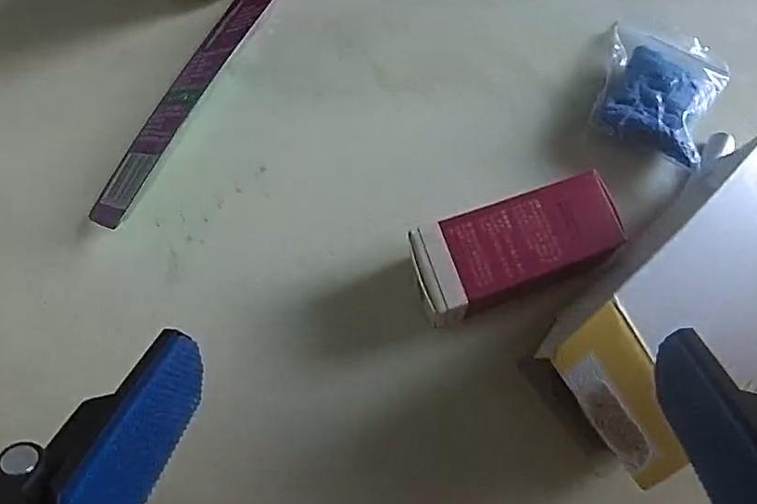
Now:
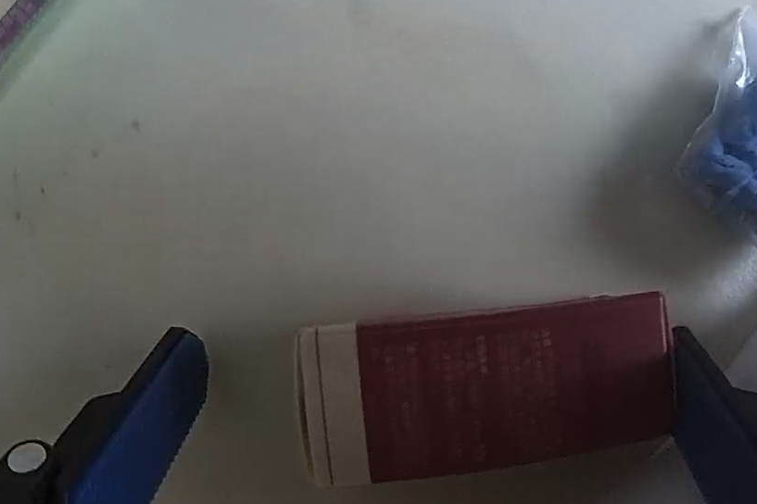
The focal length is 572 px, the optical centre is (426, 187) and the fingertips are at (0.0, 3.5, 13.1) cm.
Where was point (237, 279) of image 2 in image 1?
[346, 242]
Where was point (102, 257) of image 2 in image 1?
[255, 249]
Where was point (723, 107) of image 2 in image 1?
[611, 79]
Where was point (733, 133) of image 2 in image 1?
[619, 92]
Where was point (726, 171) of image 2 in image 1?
[617, 112]
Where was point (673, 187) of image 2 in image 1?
[591, 131]
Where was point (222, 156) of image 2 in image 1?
[320, 174]
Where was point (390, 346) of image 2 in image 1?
[458, 226]
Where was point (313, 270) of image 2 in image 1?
[394, 223]
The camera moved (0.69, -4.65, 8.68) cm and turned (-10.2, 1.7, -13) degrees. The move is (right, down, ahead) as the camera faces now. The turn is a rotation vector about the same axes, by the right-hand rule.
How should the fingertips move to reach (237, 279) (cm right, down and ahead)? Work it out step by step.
Same point in image 1: (346, 242)
Lens distortion: small
Corrected for the turn = (346, 242) rotated by (10.2, -1.7, 13) degrees = (330, 119)
Shift in y = 119 - 279 = -160 px
Pixels from centre = 119 - 187 = -68 px
Depth = (focal length · move down - pixels from centre · move ahead) / shift = (572 · (-4.65) - (-68) · 8.68) / (-160) = (-2659.8 - (-590.24)) / (-160) = -2069.56 / (-160) = 12.9 cm
Right of the camera ≈ -4.5 cm
Down from the camera ≈ 2.2 cm
Offset = (right, down, depth) - fingertips = (-4.5, 2.2, 12.9) - (0.0, 3.5, 13.1) = (-4.5, -1.3, -0.2) cm
Between the fingers? maybe
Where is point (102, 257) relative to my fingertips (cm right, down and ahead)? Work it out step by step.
Same point in image 1: (255, 249)
Lens distortion: large, but it mostly cancels out here
Corrected for the turn = (255, 249) rotated by (10.2, -1.7, 13) degrees = (238, 105)
Shift in y = 105 - 257 = -152 px
Pixels from centre = 105 - 187 = -82 px
Depth = (focal length · move down - pixels from centre · move ahead) / shift = (572 · (-4.65) - (-82) · 8.68) / (-152) = (-2659.8 - (-711.76)) / (-152) = -1948.04 / (-152) = 12.8 cm
Right of the camera ≈ -8.3 cm
Down from the camera ≈ 1.8 cm
Offset = (right, down, depth) - fingertips = (-8.3, 1.8, 12.8) - (0.0, 3.5, 13.1) = (-8.3, -1.7, -0.3) cm
Between the fingers? no
